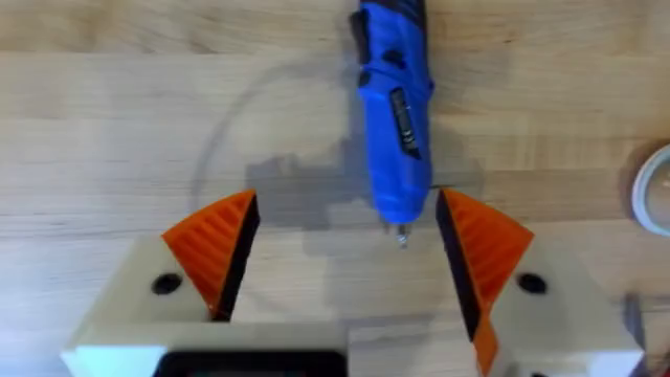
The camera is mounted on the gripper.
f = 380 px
Is point (x=160, y=16) nearer the camera than point (x=640, y=118) is?
Answer:
yes
Taking 16 centimetres as the threshold, is point (x=401, y=229) beyond it from the camera?
Answer:
yes
Tell me the distance from the viewpoint to point (x=178, y=57). Measure in centimetres.
Answer:
27.7 centimetres
Give me the direct distance from point (x=187, y=183) to point (x=640, y=118). Measure in centimetres.
Answer:
37.5 centimetres
Compute the depth of point (x=250, y=15) in camera coordinates. Measure in centimetres.
Answer:
27.8 centimetres
